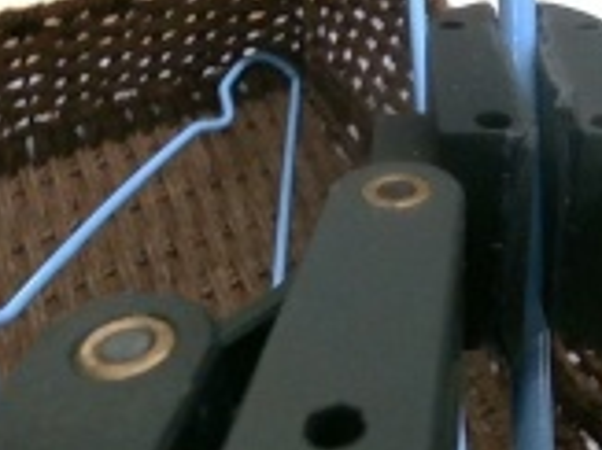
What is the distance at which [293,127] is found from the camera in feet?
1.285

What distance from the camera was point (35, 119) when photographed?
0.385m

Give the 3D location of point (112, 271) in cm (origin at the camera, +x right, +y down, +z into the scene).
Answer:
(-7.2, 1.7, 34.2)

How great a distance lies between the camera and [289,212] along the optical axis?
360mm

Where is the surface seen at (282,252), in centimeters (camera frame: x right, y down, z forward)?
(-0.6, 1.1, 34.2)

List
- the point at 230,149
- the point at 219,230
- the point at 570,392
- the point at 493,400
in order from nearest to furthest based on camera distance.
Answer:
the point at 570,392 → the point at 493,400 → the point at 219,230 → the point at 230,149

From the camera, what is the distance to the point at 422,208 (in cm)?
7.6

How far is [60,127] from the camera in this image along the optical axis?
38.9 cm

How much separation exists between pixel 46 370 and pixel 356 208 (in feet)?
0.096

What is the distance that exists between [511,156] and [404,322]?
0.101ft

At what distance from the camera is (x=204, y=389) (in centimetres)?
6.6

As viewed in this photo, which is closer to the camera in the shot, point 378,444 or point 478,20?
point 378,444

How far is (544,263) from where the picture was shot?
3.71 inches

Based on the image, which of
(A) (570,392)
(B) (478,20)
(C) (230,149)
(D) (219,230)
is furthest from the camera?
(C) (230,149)

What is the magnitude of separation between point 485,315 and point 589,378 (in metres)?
0.196

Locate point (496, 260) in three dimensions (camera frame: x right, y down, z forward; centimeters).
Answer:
(2.3, 0.4, 9.1)

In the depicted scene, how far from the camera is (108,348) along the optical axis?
6.9cm

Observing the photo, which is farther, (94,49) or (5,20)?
(94,49)

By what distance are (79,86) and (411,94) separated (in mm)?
154

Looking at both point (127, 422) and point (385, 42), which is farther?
point (385, 42)

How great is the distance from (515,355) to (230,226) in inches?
10.56

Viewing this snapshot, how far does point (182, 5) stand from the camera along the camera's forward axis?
0.374m

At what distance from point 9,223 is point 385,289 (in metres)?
0.314
